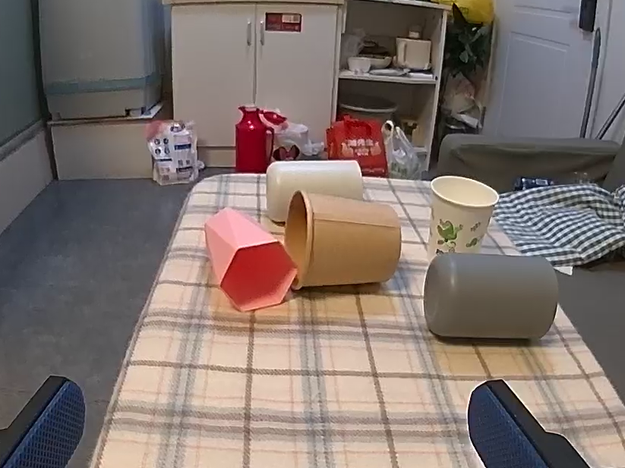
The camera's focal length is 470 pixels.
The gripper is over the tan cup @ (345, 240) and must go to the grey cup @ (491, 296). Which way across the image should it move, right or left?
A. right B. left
A. right
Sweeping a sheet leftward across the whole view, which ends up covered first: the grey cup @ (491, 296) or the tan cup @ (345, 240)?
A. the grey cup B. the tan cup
A. the grey cup
